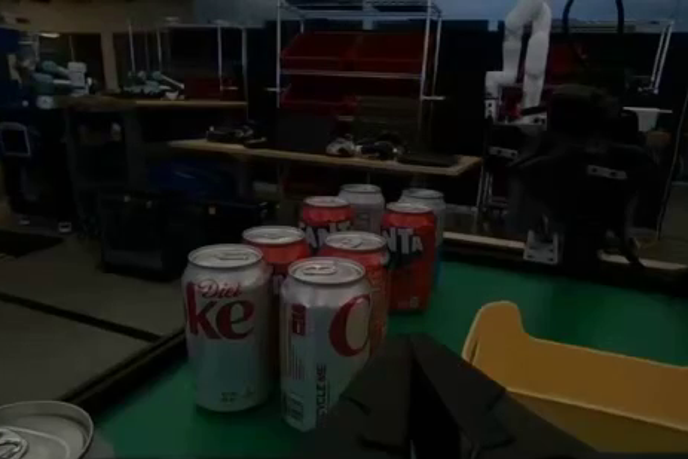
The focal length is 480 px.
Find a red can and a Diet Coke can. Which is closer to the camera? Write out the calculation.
Red can: at (407, 220), depth ≈ 55.7 cm
Diet Coke can: at (225, 281), depth ≈ 34.0 cm
Depths: 34.0 < 55.7
Answer: Diet Coke can
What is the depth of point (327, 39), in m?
4.13
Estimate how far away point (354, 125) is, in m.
3.50
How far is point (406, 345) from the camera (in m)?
0.10
